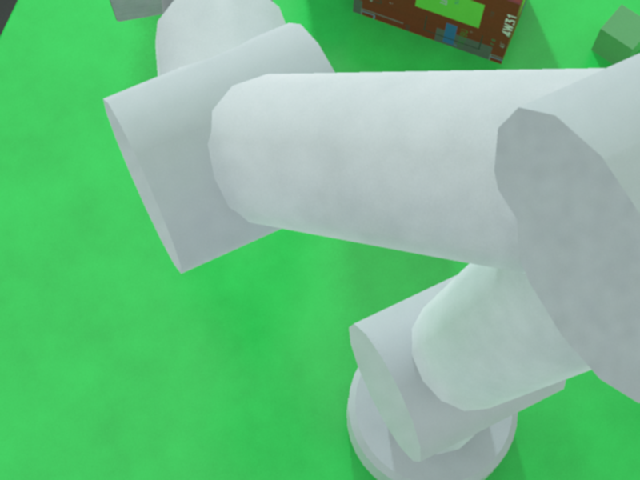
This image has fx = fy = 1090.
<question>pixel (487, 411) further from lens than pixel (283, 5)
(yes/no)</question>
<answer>no</answer>
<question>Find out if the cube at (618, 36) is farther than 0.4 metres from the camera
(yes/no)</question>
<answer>yes</answer>
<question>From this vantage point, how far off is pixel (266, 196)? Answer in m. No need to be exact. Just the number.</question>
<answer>0.41</answer>
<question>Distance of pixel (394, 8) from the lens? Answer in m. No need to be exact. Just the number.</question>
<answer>0.81</answer>
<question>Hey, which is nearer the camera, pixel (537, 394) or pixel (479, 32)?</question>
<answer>pixel (537, 394)</answer>
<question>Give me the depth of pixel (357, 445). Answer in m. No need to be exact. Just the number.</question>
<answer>0.68</answer>
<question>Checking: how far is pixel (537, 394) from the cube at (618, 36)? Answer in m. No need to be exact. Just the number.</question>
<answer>0.34</answer>
